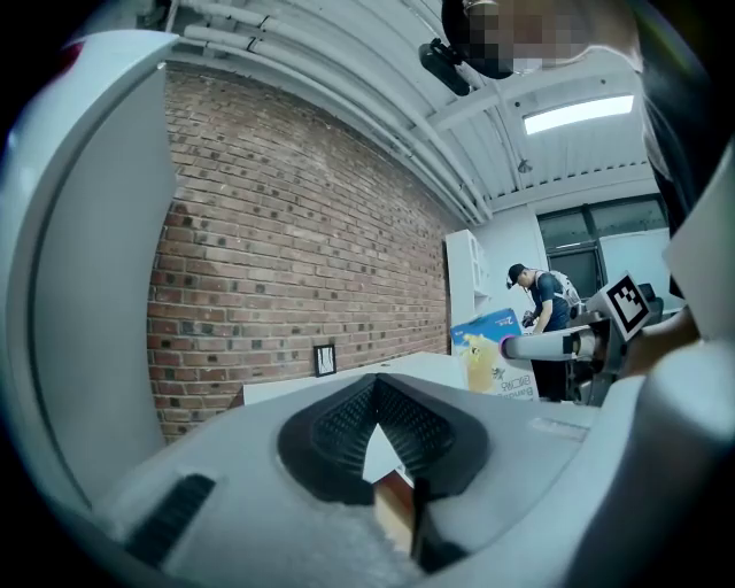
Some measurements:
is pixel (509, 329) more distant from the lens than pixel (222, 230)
no

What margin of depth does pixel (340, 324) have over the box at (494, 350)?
737 millimeters

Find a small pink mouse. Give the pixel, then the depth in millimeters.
not in view

